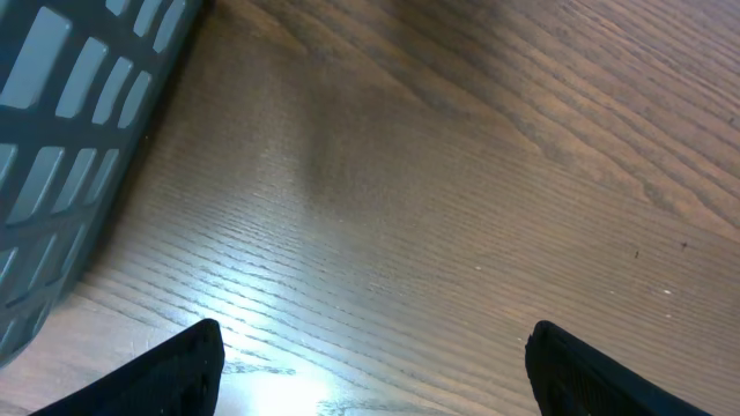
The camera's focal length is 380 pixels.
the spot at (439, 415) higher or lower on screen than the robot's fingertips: lower
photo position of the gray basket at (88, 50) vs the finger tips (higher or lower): higher
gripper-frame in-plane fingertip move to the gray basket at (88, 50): left: 3.4 in; up: 2.6 in
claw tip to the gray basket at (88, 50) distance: 4.7 in
